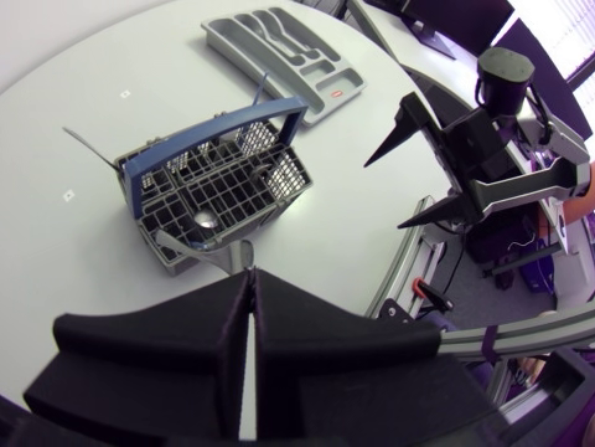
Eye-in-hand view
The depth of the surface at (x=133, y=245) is 14 inches.
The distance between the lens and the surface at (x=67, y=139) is 14 inches.
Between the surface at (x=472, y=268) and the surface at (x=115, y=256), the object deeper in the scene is the surface at (x=472, y=268).
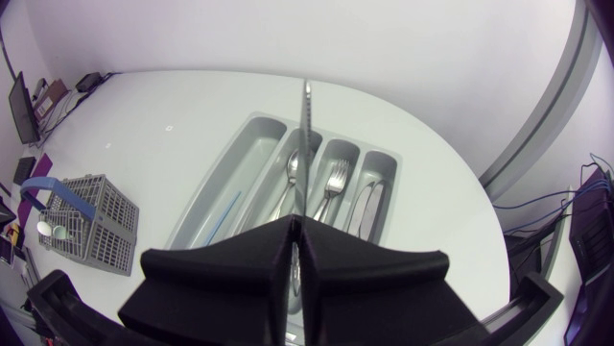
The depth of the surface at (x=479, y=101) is 17 inches.
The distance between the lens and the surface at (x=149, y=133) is 19 inches.
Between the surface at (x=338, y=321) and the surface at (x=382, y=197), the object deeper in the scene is the surface at (x=382, y=197).
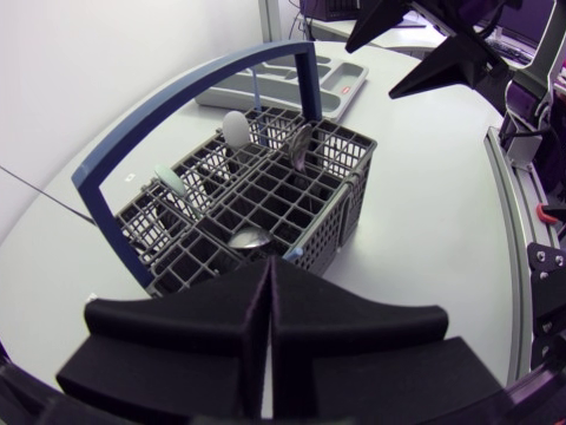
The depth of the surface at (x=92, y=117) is 21 inches.
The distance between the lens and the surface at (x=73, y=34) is 15 inches.
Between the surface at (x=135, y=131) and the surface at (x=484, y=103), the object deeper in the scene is the surface at (x=484, y=103).
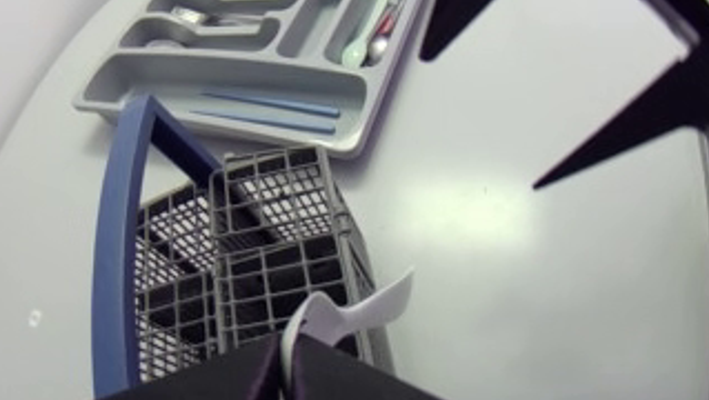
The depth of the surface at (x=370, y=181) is 17 inches.
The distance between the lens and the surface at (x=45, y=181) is 22 inches.
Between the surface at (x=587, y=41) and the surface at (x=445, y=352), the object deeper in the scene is the surface at (x=587, y=41).
